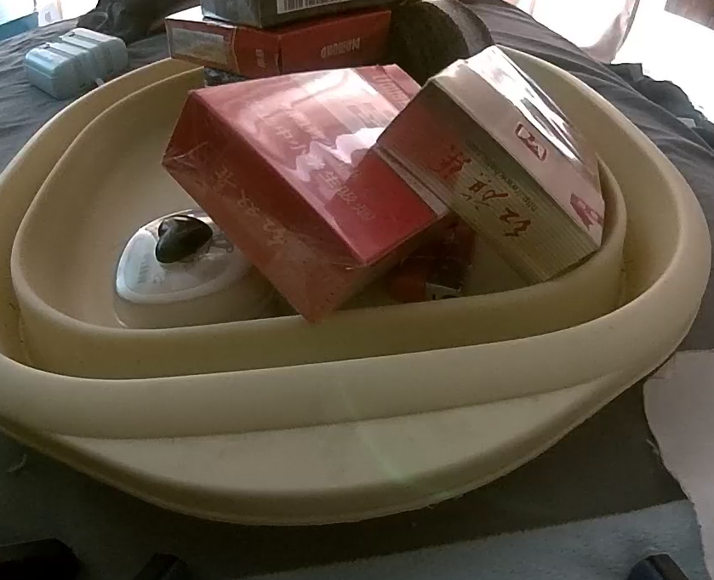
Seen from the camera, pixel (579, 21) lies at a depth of 179.0 centimeters.
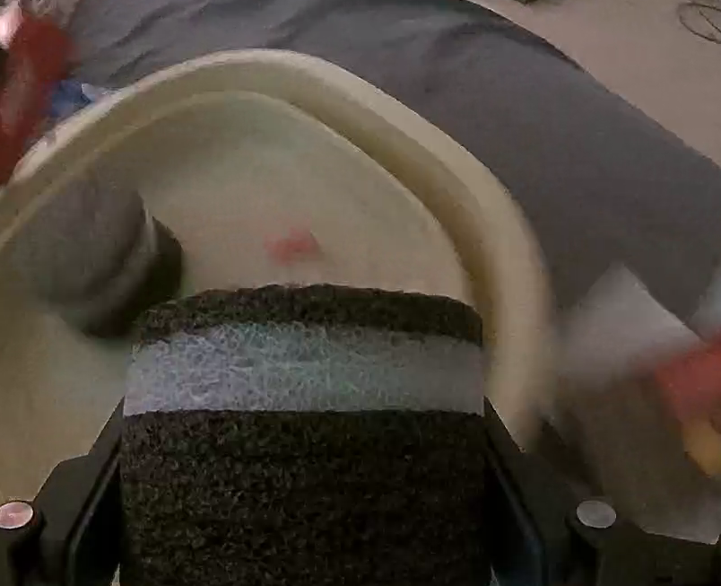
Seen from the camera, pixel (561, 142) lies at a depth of 28.9 centimeters.
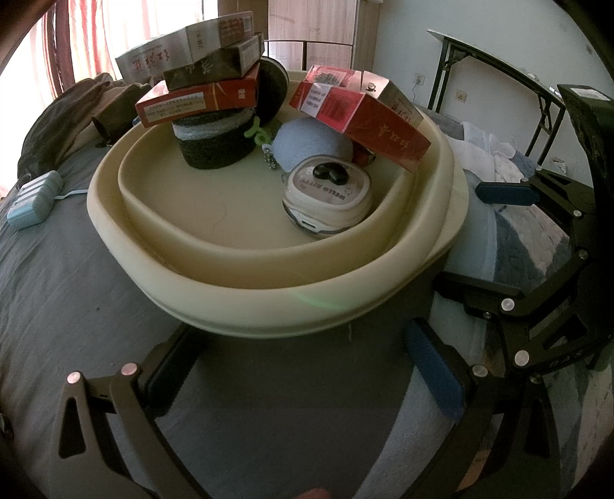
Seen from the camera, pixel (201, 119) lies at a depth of 13.5 centimeters.
